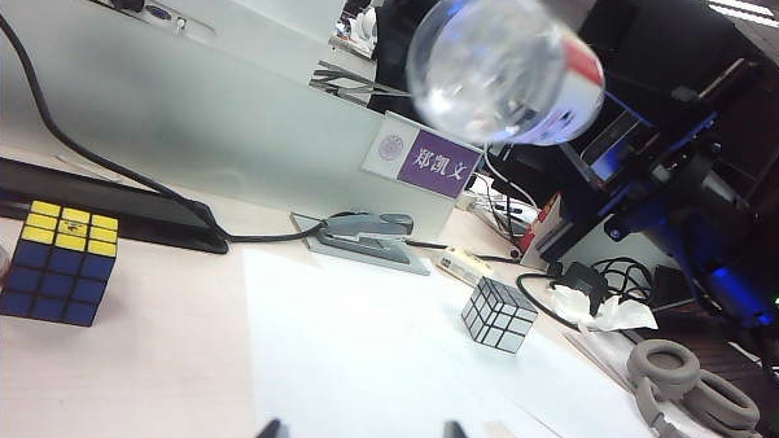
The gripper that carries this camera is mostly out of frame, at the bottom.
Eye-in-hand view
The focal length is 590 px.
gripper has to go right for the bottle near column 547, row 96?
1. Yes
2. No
1. Yes
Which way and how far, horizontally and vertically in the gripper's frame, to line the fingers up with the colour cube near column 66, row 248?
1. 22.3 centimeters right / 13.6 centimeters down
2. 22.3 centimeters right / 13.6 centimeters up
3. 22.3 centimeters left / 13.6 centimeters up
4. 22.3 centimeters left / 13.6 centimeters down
4. 22.3 centimeters left / 13.6 centimeters down
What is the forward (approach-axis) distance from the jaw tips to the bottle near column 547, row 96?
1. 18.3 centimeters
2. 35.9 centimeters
1. 18.3 centimeters
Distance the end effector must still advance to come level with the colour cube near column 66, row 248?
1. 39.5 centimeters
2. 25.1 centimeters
2. 25.1 centimeters
